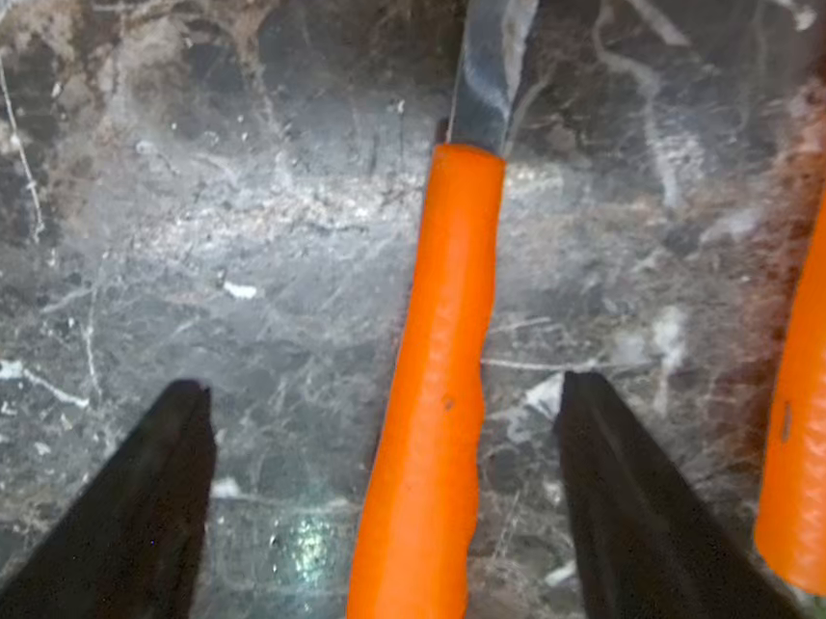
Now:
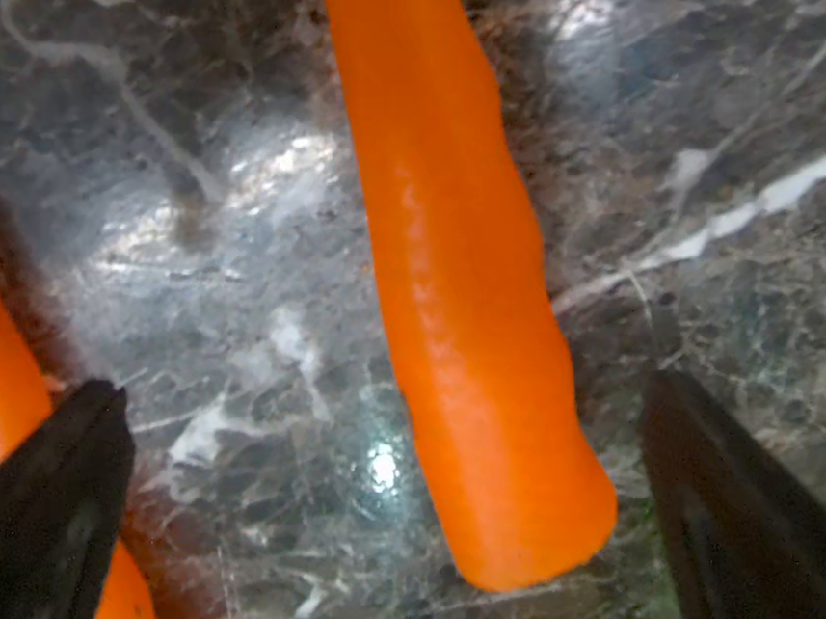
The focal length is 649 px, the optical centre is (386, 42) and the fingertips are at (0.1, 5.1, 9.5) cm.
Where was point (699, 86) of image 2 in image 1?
out of view
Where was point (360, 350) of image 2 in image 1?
[716, 363]
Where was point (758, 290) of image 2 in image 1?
out of view
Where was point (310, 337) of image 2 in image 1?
[683, 338]
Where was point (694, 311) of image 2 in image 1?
out of view
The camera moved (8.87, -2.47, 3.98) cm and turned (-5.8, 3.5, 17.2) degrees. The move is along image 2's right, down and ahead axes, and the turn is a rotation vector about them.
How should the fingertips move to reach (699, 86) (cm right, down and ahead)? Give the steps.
Same point in image 1: out of view, so can't triangulate
Depth by eye ≈ 10.7 cm
Right of the camera = (x - centre x) × depth / focal length = (699 - 386) × 10.7 / 649 = 5.2 cm
Down from the camera = (y - centre y) × depth / focal length = (86 - 42) × 10.7 / 649 = 0.7 cm
Offset = (right, down, depth) - fingertips = (5.2, 0.7, 10.7) - (0.1, 5.1, 9.5) = (5.1, -4.4, 1.2) cm
If I closed now, would that point be between the fingertips? no
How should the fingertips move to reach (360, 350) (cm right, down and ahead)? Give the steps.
Same point in image 1: (716, 363)
Lens distortion: small
With the camera's turn undone = (716, 363) rotated by (5.8, -3.5, -17.2) degrees = (722, 180)
Disparity in x = 722 - 360 = 362 px
Pixels from centre = 722 - 386 = 336 px
Depth = (focal length × move right - pixels from centre × move ahead) / disparity = (649 × 8.87 - 336 × 3.98) / 362 = (5756.63 - 1337.28) / 362 = 4419.35 / 362 = 12.2 cm
Right of the camera ≈ -0.5 cm
Down from the camera ≈ 5.4 cm
Offset = (right, down, depth) - fingertips = (-0.5, 5.4, 12.2) - (0.1, 5.1, 9.5) = (-0.6, 0.3, 2.7) cm
If I closed now, would that point be between the fingertips? no
